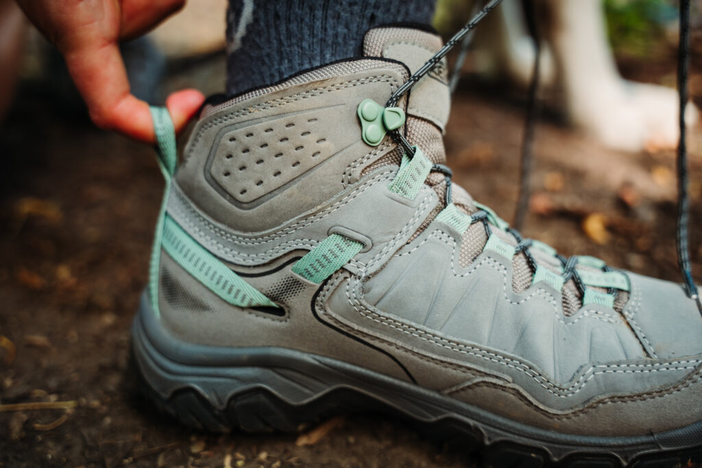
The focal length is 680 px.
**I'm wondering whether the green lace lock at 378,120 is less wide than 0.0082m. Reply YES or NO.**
NO

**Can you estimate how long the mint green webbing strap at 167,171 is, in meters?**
0.105m

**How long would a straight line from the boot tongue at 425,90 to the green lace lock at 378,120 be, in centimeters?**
3.1cm

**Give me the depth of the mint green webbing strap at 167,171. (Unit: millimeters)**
360mm

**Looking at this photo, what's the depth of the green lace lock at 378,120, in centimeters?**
31.4cm

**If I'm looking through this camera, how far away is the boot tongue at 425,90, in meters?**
0.327m

